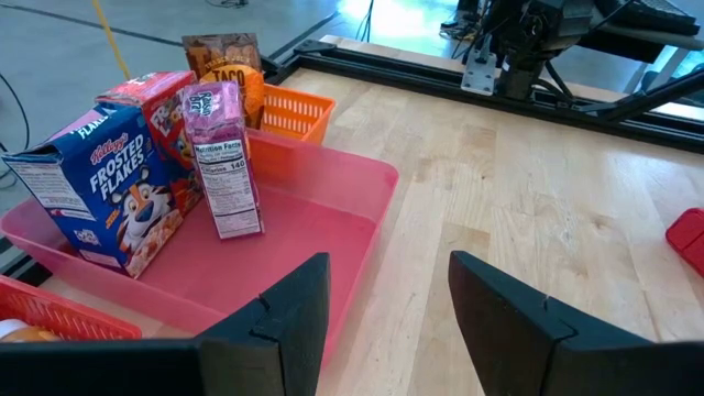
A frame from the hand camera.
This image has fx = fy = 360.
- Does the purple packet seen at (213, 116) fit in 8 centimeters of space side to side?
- Yes
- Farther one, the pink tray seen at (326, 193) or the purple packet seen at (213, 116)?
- The pink tray
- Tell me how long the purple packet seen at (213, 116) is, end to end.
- 12.7 centimeters
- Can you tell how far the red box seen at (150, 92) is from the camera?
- 27.4 centimeters
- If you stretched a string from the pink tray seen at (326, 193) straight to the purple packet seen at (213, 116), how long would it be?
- 14.6 centimeters
